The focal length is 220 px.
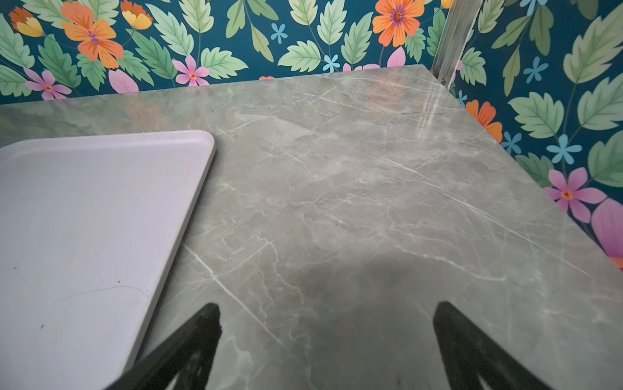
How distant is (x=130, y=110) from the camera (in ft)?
1.12

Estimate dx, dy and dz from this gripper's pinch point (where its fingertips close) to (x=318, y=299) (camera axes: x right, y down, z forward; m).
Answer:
(-0.003, 0.026, 0.069)

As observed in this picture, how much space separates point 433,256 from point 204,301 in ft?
0.61

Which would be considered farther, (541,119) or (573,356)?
(541,119)

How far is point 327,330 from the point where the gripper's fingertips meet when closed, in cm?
6.9

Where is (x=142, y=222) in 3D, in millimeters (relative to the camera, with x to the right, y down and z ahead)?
(-172, 29, 208)

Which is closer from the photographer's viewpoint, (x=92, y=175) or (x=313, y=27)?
(x=92, y=175)

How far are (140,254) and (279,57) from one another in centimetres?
35.2

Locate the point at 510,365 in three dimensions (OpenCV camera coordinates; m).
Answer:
(0.055, 0.048, 0.064)

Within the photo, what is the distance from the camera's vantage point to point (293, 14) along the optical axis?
0.35 m

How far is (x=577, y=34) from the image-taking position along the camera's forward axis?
234 millimetres

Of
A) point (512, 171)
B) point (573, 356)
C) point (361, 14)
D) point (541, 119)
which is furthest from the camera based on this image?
point (361, 14)

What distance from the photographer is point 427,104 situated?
331 millimetres

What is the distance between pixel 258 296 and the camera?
0.545 ft

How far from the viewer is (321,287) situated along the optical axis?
169 millimetres

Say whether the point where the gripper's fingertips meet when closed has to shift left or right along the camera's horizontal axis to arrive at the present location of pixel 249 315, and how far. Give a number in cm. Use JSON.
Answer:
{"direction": "left", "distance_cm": 5.3}

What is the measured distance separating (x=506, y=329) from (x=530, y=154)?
0.25 metres

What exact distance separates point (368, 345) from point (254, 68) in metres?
0.43

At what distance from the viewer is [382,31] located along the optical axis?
1.245 feet

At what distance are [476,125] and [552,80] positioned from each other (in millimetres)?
86

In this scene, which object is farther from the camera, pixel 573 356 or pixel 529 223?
pixel 529 223

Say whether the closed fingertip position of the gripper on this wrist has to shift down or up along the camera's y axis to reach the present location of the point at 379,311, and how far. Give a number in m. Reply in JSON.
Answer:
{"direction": "down", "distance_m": 0.031}

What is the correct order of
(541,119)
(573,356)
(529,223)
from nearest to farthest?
(573,356)
(529,223)
(541,119)

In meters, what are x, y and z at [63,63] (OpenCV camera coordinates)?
(-0.435, -0.198, 0.365)

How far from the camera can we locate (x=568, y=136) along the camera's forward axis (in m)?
0.25

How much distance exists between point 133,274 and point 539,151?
0.46 m

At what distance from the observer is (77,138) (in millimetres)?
281
